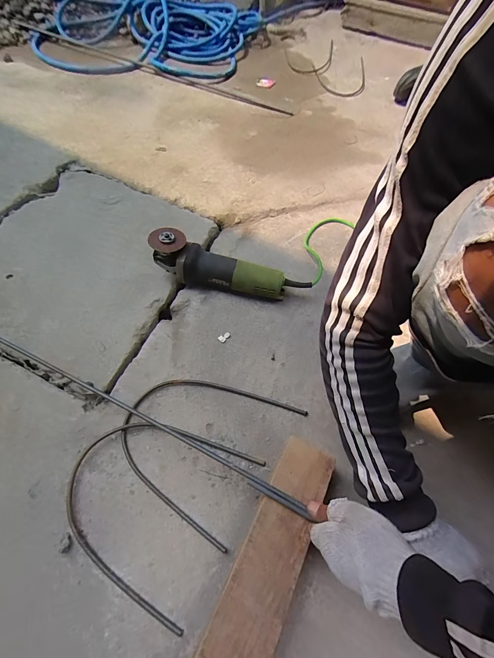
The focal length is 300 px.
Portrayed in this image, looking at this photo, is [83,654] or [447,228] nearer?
[447,228]

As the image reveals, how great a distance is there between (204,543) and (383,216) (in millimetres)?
458

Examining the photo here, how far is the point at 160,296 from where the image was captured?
0.642m

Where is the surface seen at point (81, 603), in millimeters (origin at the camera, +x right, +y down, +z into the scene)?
(-206, 344, 370)

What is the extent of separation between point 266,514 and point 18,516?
34.6 centimetres

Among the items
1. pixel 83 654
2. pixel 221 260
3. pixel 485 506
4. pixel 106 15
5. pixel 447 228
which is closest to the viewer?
pixel 447 228

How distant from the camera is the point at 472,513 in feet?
1.478

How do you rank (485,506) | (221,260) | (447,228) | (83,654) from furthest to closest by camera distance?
(221,260) > (485,506) > (83,654) > (447,228)

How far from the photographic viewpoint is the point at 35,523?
1.345 feet

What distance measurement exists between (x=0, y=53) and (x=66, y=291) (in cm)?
118.1

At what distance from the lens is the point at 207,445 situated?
474 mm

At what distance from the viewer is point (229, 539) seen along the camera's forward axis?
0.411m

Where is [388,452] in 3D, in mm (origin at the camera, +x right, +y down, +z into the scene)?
(156, 136, 326)

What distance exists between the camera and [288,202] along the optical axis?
0.850 metres

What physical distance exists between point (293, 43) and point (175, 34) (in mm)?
595

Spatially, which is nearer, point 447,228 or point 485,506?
point 447,228

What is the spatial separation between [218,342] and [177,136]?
0.825m

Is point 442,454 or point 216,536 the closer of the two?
point 216,536

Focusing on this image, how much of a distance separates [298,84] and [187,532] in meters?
1.659

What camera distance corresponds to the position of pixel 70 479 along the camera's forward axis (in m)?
0.436

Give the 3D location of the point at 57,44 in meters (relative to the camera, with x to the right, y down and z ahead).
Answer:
(-0.787, -1.182, 1.231)

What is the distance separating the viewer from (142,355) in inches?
21.89

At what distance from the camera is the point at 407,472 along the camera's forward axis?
32.7 cm
